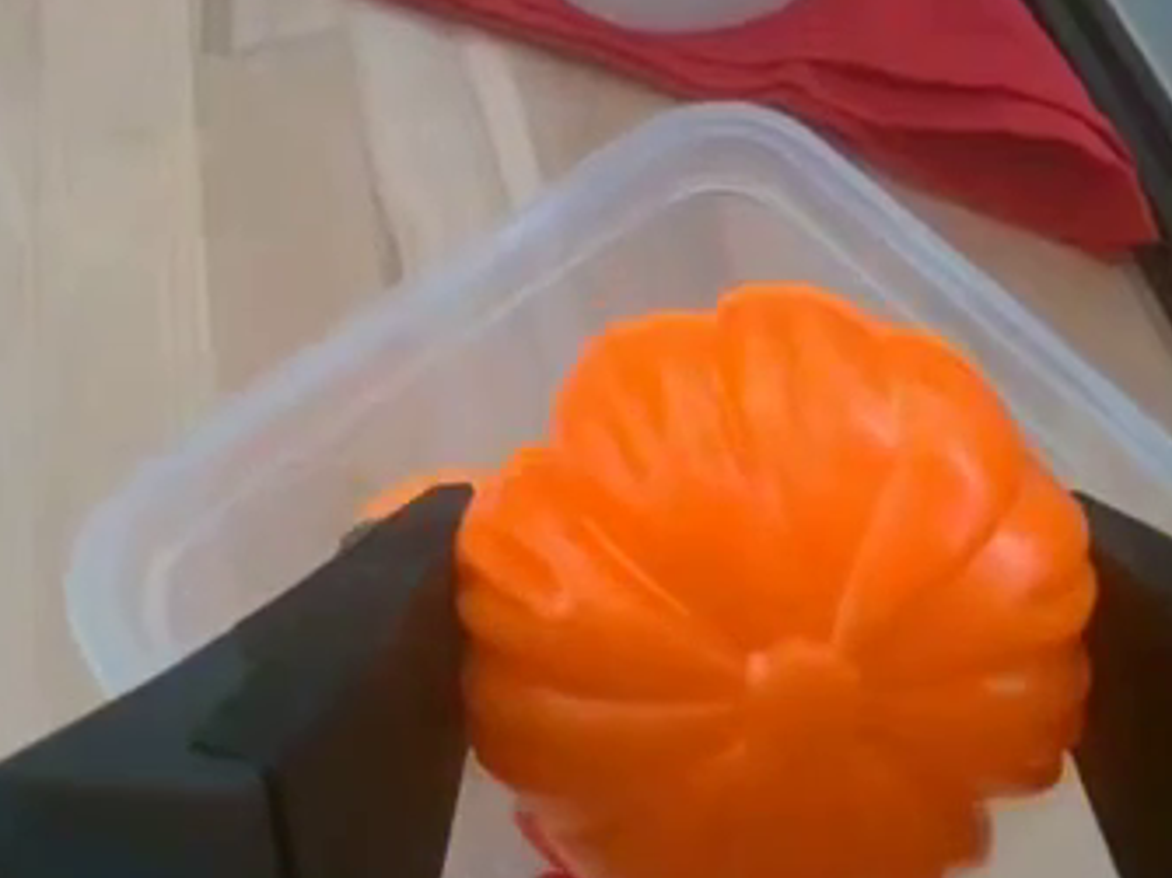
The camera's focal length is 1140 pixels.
narrower than 9.4cm, the orange pumpkin at (778, 571)? Answer yes or no. -> Yes.
What distance separates the orange pumpkin at (778, 571) from the camera? Answer in a sentence. -> From the lens, the orange pumpkin at (778, 571) is about 7.8cm away.
